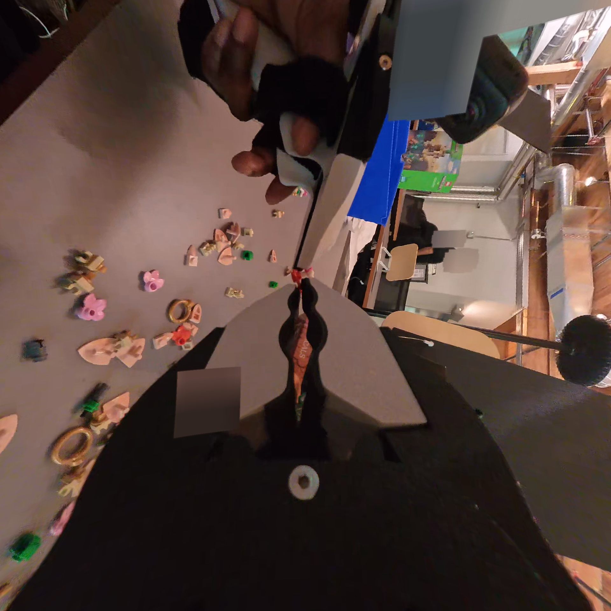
In this image, the depth of the spot at (508, 425) is roughly four hundred sixty-three millimetres.
Depth-wise, of the spot at (309, 14) and the spot at (284, 214), the nearer is the spot at (309, 14).
From the viewpoint of this photo, the spot at (526, 316) is four thousand three hundred seventy-eight millimetres away.
The spot at (526, 316) and the spot at (508, 425) are five thousand one hundred ninety-four millimetres apart.
Checking the spot at (315, 366) against the spot at (33, 264), the farther from the camera turns out to be the spot at (33, 264).
Going straight from the spot at (481, 95) to the spot at (33, 264) covers two hundred forty-six millimetres.
The image puts the spot at (481, 95) at a depth of one hundred forty-eight millimetres.
